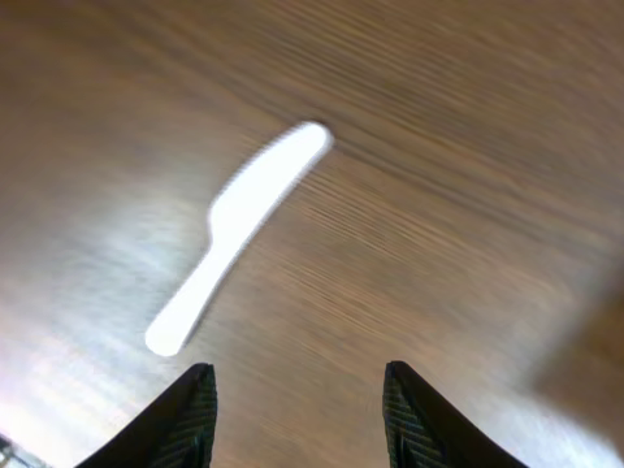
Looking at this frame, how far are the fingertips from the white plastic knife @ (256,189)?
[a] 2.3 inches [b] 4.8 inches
[b]
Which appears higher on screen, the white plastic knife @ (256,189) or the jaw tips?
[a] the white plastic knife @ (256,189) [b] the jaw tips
[a]
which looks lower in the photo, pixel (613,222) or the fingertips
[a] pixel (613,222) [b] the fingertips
[b]
